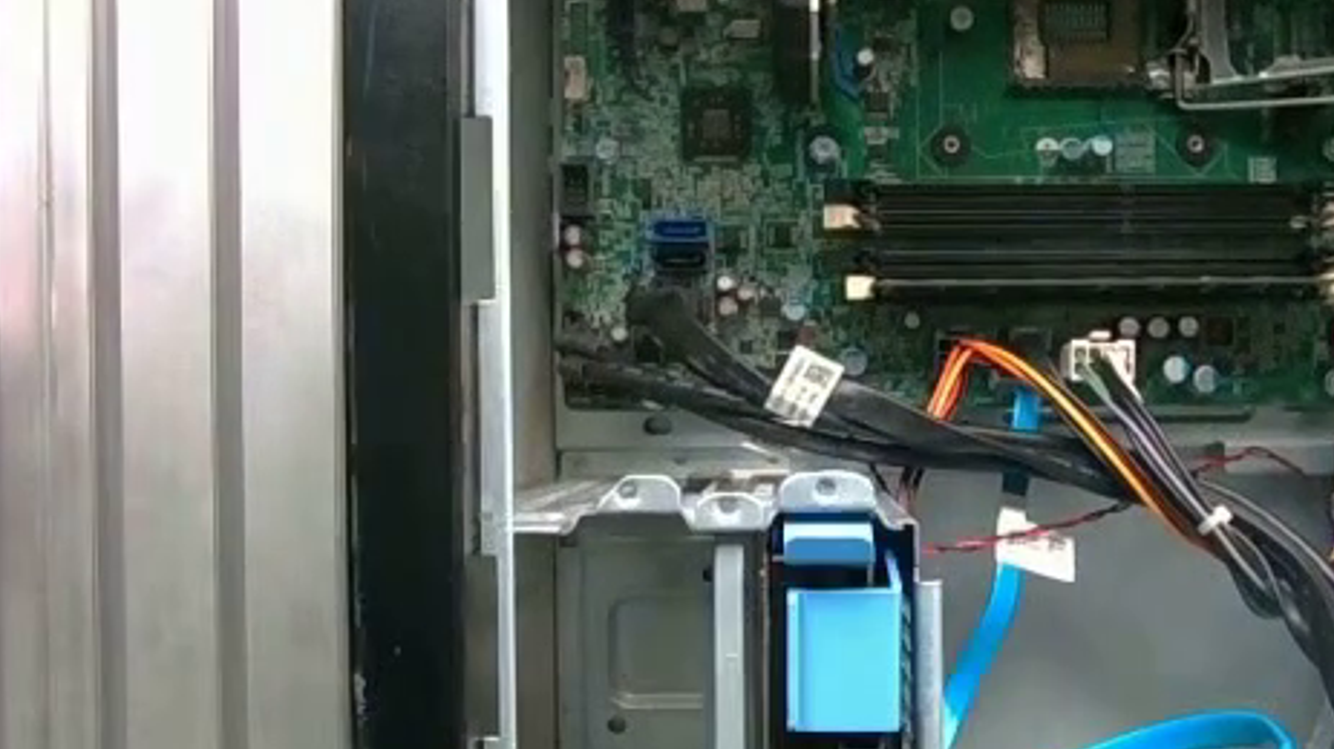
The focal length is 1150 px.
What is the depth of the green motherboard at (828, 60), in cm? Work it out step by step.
Real size ≈ 22.1 cm
Opposite edges: (563, 60), (1312, 60)
Size in pixels = 1312 − 563 = 749 px
Distance from the camera = focal length × real size ÷ size in pixels = 1150 × 22.1 ÷ 749 = 33.9 cm
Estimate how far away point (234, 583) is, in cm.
37.0
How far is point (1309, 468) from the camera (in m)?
0.35
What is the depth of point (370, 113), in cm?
19.1
